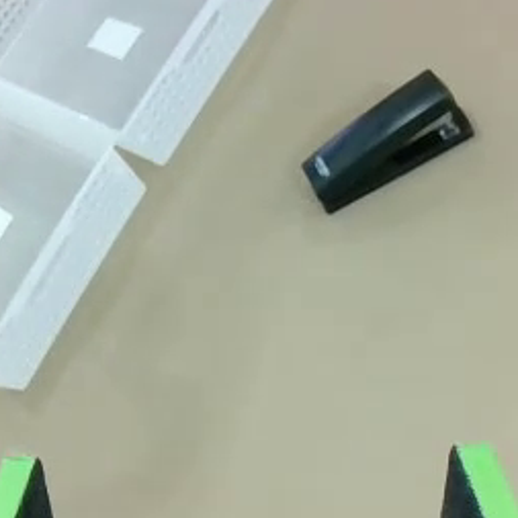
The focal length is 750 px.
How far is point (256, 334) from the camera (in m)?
0.515
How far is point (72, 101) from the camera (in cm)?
66.4
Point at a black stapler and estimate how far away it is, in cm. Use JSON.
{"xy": [414, 125], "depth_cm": 47.3}
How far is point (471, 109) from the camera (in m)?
0.508
